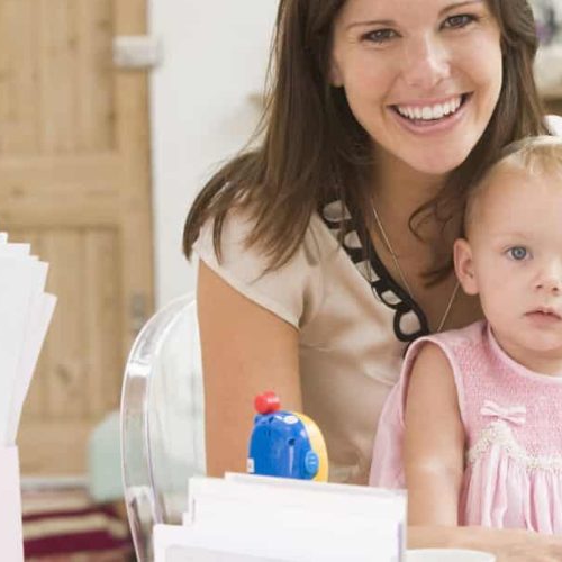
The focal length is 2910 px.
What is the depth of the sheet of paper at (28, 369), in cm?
165.8
